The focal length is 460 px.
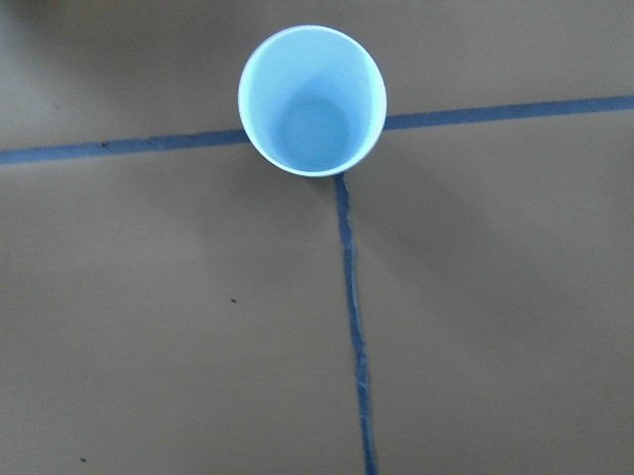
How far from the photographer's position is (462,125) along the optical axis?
1.055 ft

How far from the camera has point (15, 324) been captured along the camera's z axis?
323 millimetres

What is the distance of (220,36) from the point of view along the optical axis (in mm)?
320

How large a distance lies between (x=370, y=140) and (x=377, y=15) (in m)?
0.132

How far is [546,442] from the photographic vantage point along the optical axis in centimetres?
32.4

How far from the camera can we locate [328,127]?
31.8 cm

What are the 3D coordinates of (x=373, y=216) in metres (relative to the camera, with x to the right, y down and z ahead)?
(0.040, -0.017, 0.322)

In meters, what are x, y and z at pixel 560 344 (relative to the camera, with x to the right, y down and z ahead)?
(0.171, 0.074, 0.324)

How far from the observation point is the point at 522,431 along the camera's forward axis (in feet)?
1.063

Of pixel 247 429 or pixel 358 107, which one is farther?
pixel 247 429

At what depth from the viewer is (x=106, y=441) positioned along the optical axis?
32.4 centimetres

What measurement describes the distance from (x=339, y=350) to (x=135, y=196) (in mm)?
179

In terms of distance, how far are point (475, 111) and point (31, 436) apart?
0.388 m

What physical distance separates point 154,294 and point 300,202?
0.121m

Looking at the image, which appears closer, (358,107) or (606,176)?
(358,107)

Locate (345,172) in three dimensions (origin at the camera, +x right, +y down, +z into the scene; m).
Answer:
(0.019, -0.047, 0.322)

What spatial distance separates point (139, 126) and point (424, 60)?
204mm

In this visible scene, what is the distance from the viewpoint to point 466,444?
324 millimetres

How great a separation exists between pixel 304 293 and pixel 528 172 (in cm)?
17.8

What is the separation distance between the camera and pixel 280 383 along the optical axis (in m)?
0.324

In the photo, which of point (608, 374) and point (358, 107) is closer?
point (358, 107)
